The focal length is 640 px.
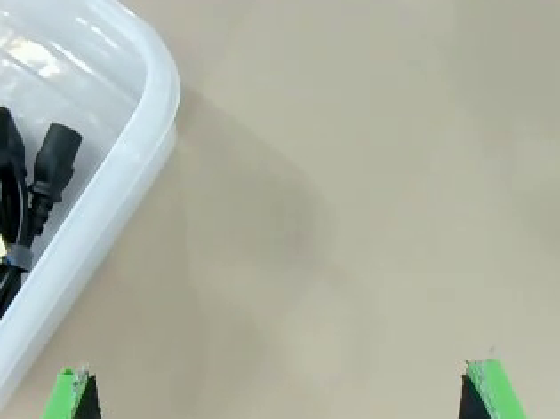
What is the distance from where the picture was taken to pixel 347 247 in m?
0.37

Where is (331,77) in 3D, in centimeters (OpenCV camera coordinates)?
(3.1, -8.0, 38.1)

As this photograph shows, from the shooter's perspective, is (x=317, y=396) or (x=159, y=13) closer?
(x=317, y=396)

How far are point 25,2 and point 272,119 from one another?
6.75 inches

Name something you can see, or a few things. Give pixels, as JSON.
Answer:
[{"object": "clear plastic bin", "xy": [160, 94]}]

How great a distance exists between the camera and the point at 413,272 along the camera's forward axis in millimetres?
365

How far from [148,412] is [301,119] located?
0.645 ft

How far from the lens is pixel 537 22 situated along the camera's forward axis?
378 mm

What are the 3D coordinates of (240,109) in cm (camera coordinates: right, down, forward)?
(-2.3, -6.0, 38.2)

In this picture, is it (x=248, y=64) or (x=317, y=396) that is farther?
(x=248, y=64)

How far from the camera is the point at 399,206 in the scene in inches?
14.57

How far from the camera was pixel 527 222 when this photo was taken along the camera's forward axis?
0.36m

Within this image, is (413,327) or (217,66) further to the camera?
(217,66)

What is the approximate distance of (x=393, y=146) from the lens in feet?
1.23

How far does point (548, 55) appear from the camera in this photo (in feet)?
1.23

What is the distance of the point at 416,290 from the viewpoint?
0.36 metres

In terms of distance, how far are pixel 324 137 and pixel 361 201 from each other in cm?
4.4

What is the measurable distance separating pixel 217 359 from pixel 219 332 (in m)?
0.02
